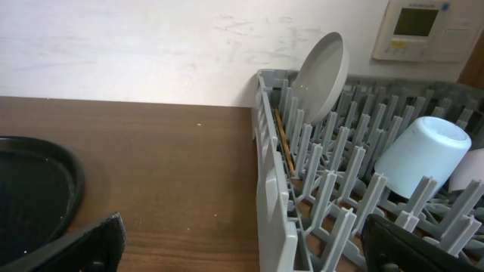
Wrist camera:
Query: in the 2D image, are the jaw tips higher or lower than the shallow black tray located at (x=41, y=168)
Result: lower
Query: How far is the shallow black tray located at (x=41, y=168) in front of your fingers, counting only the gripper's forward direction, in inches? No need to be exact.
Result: roughly 9 inches
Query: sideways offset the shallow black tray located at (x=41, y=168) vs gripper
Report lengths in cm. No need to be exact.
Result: left by 30 centimetres
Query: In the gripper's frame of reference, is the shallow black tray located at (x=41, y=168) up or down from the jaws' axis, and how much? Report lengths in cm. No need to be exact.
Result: down by 13 centimetres
